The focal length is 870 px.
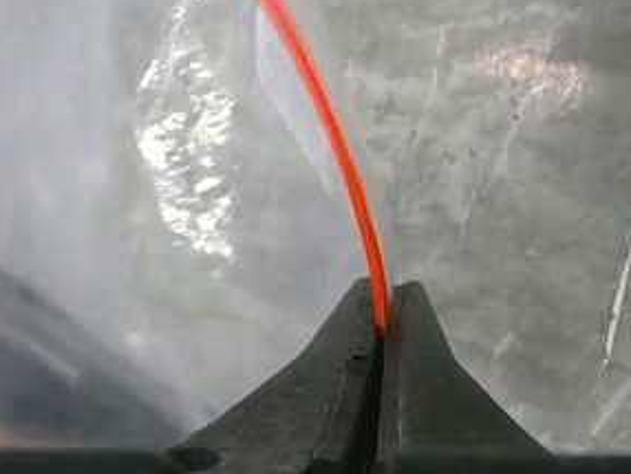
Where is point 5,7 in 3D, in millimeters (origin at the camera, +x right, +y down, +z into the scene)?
(-135, -101, 393)

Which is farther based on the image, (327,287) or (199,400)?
(199,400)

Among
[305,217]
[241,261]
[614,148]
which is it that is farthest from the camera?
[241,261]

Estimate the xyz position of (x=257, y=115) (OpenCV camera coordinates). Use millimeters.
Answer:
(-20, -42, 304)

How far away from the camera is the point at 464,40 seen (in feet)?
0.775

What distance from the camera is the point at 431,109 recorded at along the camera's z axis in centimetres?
25.2

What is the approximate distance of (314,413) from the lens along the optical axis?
3.55 inches

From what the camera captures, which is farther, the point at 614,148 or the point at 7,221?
the point at 7,221

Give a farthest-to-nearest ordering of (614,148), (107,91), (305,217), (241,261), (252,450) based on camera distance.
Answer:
(107,91) → (241,261) → (305,217) → (614,148) → (252,450)

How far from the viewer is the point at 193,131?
0.331 m

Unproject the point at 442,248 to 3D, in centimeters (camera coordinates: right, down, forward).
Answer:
(4.0, 0.3, 26.7)

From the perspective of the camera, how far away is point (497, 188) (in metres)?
0.245

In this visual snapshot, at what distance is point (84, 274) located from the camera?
16.60 inches

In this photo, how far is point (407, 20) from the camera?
24.8 centimetres

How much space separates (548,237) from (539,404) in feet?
0.183

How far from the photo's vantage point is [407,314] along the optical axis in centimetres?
12.4

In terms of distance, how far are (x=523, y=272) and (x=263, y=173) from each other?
10.7cm

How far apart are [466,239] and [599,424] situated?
6.7 cm

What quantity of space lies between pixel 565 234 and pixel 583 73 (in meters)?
0.046

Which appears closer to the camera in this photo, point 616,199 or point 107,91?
point 616,199

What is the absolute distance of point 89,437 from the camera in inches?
18.27

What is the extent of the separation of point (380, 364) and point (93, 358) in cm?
35.4
